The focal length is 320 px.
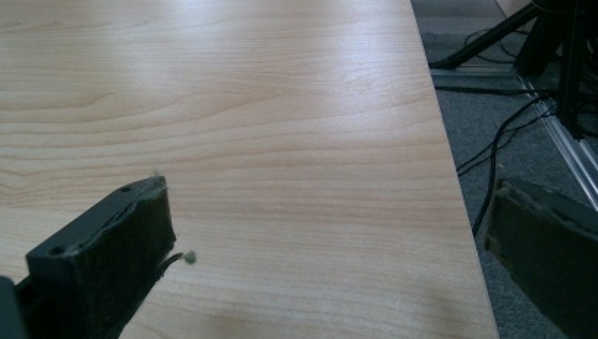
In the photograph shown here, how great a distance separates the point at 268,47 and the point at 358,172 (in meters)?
0.125

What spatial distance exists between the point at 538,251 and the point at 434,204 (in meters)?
0.061

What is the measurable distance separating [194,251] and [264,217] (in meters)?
0.030

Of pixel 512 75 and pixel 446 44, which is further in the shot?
pixel 446 44

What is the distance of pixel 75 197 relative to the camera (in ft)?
0.480

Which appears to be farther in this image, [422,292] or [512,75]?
[512,75]

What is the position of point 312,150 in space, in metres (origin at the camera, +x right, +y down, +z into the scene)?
(0.007, -0.009, 0.156)

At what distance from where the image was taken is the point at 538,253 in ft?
0.233

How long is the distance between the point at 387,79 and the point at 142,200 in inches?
6.20

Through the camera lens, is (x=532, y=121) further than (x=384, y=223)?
Yes

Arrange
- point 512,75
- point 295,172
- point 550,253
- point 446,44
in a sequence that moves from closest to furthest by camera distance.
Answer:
point 550,253
point 295,172
point 512,75
point 446,44

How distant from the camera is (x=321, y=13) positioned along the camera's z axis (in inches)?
9.87

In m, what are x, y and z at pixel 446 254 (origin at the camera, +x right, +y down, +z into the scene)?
(0.055, 0.032, 0.117)

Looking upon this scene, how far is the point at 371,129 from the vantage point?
163mm

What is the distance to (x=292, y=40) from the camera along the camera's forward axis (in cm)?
22.6

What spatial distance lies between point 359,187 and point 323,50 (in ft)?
0.381

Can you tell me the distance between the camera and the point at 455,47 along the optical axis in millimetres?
1447

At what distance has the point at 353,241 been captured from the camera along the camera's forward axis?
0.405 feet

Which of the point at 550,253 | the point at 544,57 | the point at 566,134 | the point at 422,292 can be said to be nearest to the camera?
the point at 550,253

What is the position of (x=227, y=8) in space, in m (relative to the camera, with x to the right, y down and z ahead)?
(-0.060, -0.137, 0.269)

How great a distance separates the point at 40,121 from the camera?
185 mm

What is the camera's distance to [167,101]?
189 mm

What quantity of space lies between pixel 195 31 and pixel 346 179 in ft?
0.597
